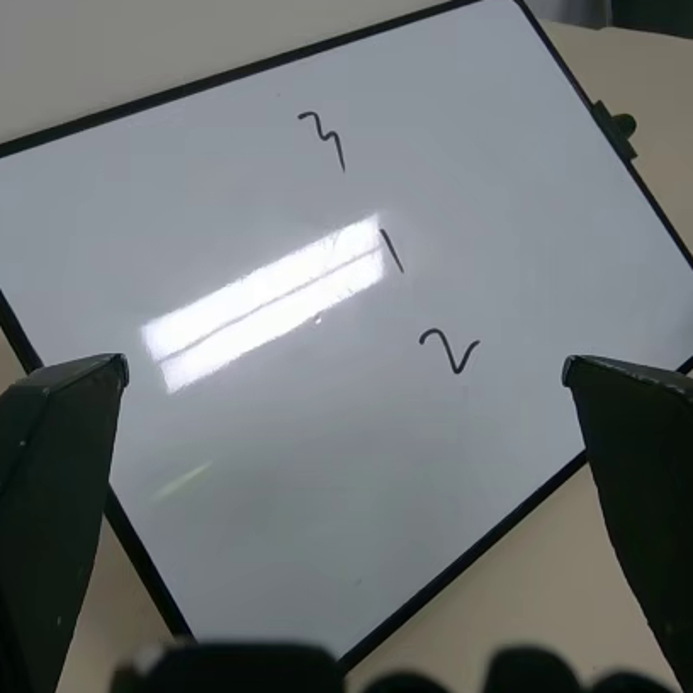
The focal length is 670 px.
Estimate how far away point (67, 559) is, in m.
0.076
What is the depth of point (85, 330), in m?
0.196
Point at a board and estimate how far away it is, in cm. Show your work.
Location: (226, 218)
Opposite edges: (226, 71), (490, 546)
Apparent size = √((490 − 226)² + (546 − 71)²) = 543 px
Physical size ≈ 19.3 cm
Distance from the camera = focal length × physical size / apparent size = 670 × 19.3 / 543 = 23.8 cm
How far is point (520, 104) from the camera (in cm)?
29.2
